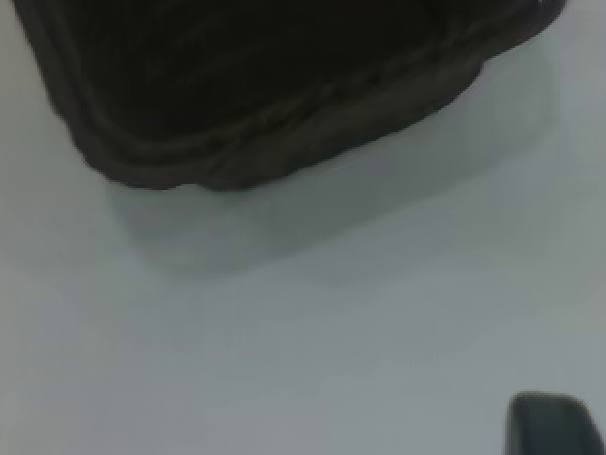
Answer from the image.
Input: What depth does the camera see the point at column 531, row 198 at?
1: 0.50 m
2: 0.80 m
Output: 1
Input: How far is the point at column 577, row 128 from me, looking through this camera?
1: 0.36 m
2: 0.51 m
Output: 2
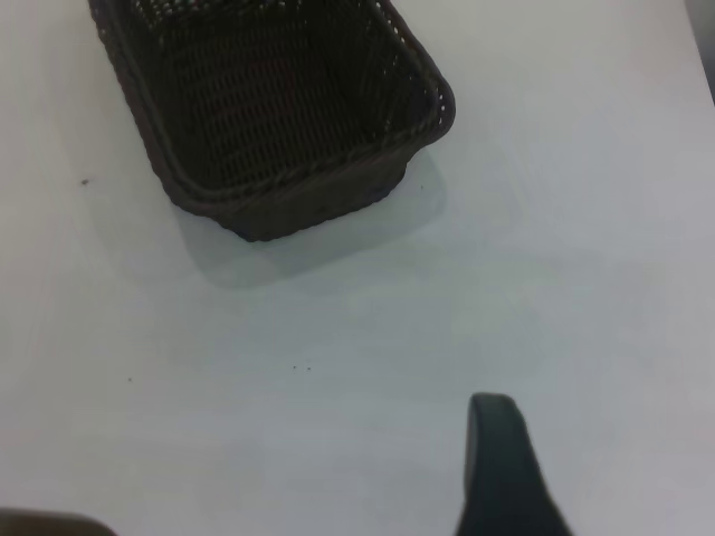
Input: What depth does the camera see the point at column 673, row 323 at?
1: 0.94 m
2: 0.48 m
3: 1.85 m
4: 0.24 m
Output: 2
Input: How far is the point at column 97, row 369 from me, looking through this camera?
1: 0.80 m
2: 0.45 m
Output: 2
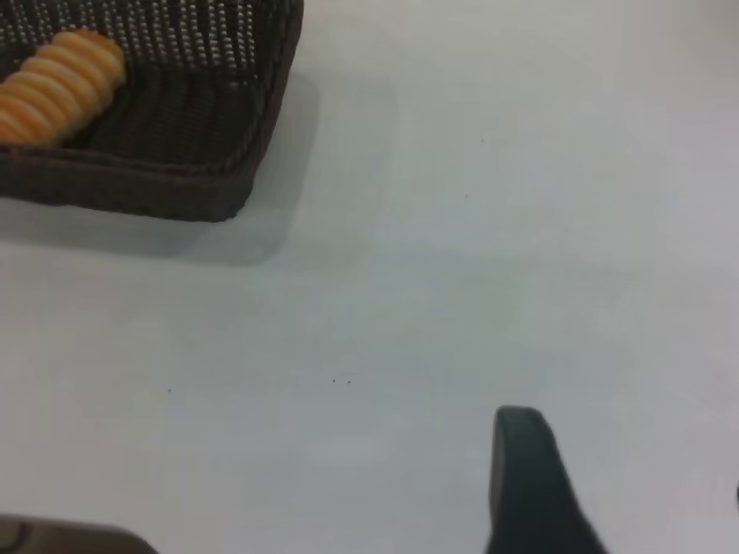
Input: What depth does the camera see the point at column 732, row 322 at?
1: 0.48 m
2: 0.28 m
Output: 1
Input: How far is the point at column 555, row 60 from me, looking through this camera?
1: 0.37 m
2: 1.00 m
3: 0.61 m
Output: 3
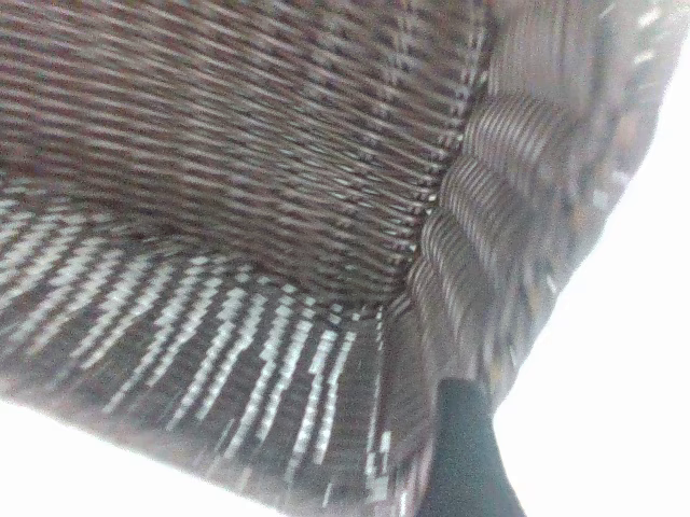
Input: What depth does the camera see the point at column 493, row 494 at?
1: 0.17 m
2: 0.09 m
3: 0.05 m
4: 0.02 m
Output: 2
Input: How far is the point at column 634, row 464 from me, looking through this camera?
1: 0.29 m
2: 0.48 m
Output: 1
